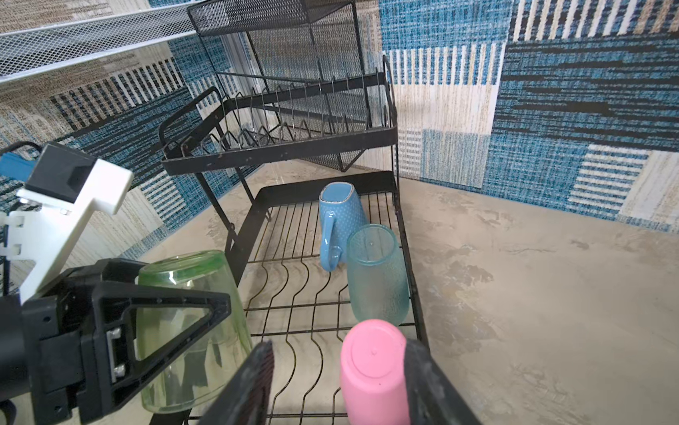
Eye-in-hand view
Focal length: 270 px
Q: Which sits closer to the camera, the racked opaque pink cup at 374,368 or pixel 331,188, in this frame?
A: racked opaque pink cup at 374,368
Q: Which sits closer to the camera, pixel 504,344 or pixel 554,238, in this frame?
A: pixel 504,344
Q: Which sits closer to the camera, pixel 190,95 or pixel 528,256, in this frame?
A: pixel 528,256
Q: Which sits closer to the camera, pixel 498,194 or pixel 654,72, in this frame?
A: pixel 654,72
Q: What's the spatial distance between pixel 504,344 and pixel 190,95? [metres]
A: 0.799
